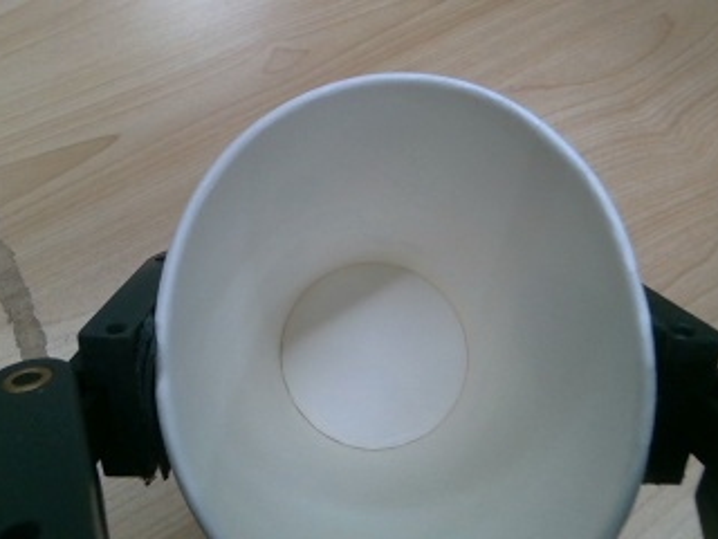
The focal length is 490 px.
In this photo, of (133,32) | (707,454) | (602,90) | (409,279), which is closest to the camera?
(707,454)

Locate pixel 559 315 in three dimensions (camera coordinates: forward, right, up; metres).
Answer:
(0.088, 0.035, -0.008)

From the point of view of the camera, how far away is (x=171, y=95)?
0.183 metres

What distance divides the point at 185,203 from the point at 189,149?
0.073 feet

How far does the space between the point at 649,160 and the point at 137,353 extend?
0.215 metres

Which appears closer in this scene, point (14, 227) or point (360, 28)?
point (14, 227)

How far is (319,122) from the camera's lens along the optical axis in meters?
0.083

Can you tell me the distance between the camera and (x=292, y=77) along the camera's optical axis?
195mm

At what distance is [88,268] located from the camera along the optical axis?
15.5 cm

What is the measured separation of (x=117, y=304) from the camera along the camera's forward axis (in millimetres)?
74

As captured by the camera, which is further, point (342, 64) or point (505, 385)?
point (342, 64)

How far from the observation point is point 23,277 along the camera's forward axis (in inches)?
5.91

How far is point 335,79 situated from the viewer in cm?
19.8

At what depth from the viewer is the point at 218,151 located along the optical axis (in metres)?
0.178

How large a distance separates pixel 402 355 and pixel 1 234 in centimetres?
13.8

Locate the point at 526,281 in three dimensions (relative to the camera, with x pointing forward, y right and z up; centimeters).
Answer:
(9.5, 3.1, -0.2)

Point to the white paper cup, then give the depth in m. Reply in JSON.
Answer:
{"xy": [400, 326], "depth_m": 0.136}
